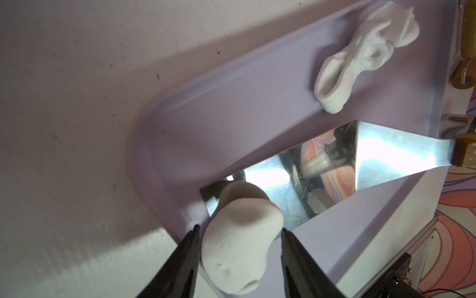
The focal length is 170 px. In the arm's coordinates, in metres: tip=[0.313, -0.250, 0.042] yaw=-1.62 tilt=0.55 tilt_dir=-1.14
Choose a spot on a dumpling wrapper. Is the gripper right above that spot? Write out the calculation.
Dumpling wrapper: at (239, 247)
Spot straight below the gripper: (238, 241)
Gap right in the picture ≈ -0.002 m
Gap up in the picture ≈ 0.001 m
Picture right, in the arm's axes = (cos(yaw), sin(yaw)) = (cos(-1.62), sin(-1.62)) = (-0.049, -0.999)
Picture up, in the arm's axes = (-sin(yaw), cos(yaw)) = (0.999, -0.049)
Move = gap right × picture right + gap up × picture up = -0.002 × (-0.049, -0.999) + 0.001 × (0.999, -0.049) = (0.001, 0.002) m
New position = tip + move = (0.313, -0.250) + (0.001, 0.002) = (0.314, -0.248) m
Length of the move = √(0.001² + 0.002²) = 0.002 m
Lined up (within 0.02 m)? 0.002 < 0.02, so yes
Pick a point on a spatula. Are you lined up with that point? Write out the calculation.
Spatula: at (334, 167)
Spot straight below the gripper: (238, 241)
Gap right in the picture ≈ 0.092 m
Gap up in the picture ≈ 0.025 m
Picture right, in the arm's axes = (cos(yaw), sin(yaw)) = (cos(-1.62), sin(-1.62)) = (-0.049, -0.999)
Picture up, in the arm's axes = (-sin(yaw), cos(yaw)) = (0.999, -0.049)
Move = gap right × picture right + gap up × picture up = 0.092 × (-0.049, -0.999) + 0.025 × (0.999, -0.049) = (0.020, -0.093) m
New position = tip + move = (0.313, -0.250) + (0.020, -0.093) = (0.333, -0.343) m
Length of the move = √(0.020² + (-0.093)²) = 0.095 m
Lined up (within 0.02 m)? 0.095 ≥ 0.02, so no
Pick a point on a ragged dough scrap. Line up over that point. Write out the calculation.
Ragged dough scrap: at (368, 59)
Spot straight below the gripper: (238, 241)
Gap right in the picture ≈ 0.113 m
Gap up in the picture ≈ 0.103 m
Picture right, in the arm's axes = (cos(yaw), sin(yaw)) = (cos(-1.62), sin(-1.62)) = (-0.049, -0.999)
Picture up, in the arm's axes = (-sin(yaw), cos(yaw)) = (0.999, -0.049)
Move = gap right × picture right + gap up × picture up = 0.113 × (-0.049, -0.999) + 0.103 × (0.999, -0.049) = (0.097, -0.118) m
New position = tip + move = (0.313, -0.250) + (0.097, -0.118) = (0.410, -0.368) m
Length of the move = √(0.097² + (-0.118)²) = 0.153 m
Lined up already (within 0.02 m)? 0.153 ≥ 0.02, so no
